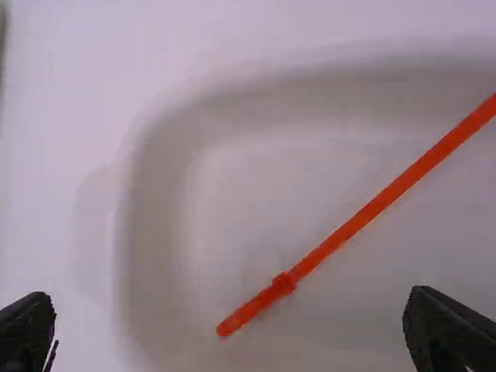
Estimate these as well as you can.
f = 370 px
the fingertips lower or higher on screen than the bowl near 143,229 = lower
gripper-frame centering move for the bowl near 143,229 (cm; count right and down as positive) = [-5.0, 4.7]
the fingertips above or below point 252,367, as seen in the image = above
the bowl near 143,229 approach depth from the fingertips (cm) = 10.7
